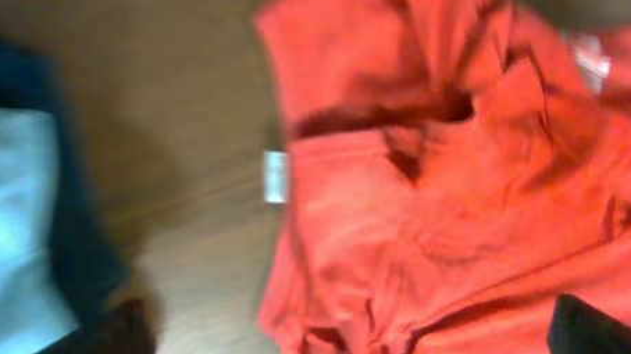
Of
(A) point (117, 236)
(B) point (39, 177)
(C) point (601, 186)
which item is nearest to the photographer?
(B) point (39, 177)

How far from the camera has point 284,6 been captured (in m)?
0.27

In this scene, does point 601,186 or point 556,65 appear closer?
point 556,65

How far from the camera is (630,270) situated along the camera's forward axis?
11.41 inches

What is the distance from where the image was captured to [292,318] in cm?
30.9

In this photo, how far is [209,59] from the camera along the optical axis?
0.28 m

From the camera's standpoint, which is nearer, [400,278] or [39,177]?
[39,177]

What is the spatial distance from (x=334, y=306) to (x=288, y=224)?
61mm

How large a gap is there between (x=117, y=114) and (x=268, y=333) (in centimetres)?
17.5

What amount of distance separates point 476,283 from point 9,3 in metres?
0.34

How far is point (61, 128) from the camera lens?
11.29 inches

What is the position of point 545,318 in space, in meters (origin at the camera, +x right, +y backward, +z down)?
(0.154, -0.292, 0.095)

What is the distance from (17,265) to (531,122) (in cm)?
28.7

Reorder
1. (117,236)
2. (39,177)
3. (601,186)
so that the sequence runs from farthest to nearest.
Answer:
(117,236), (601,186), (39,177)

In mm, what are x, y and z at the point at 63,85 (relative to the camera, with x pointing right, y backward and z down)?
(-155, -290, -57)

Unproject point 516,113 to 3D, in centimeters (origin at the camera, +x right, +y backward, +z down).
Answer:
(11.7, -25.1, -3.7)

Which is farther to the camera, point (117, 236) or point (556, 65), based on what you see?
point (117, 236)

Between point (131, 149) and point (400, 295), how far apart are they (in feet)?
0.65

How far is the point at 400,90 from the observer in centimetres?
27.2

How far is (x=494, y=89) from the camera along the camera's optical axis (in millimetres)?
244

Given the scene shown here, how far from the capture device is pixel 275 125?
289 mm

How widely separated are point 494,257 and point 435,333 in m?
0.06

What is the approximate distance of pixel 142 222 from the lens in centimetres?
30.7
